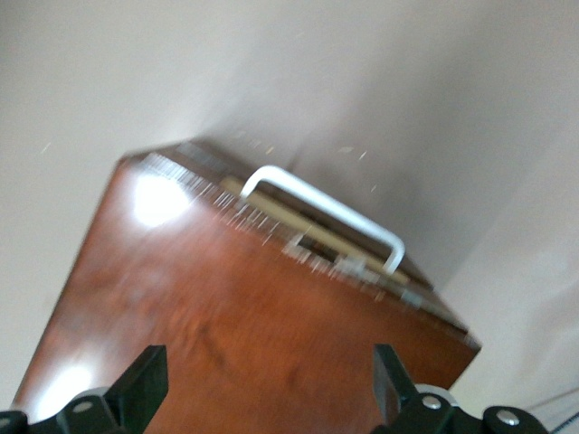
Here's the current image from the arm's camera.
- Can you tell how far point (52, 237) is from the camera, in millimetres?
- around 491 mm
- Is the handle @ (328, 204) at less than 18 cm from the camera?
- no
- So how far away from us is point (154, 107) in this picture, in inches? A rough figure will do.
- around 18 in
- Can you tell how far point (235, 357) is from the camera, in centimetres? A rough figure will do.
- around 30 cm
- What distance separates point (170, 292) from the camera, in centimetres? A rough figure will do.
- around 29 cm
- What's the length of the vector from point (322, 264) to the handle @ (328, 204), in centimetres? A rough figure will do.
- around 6 cm
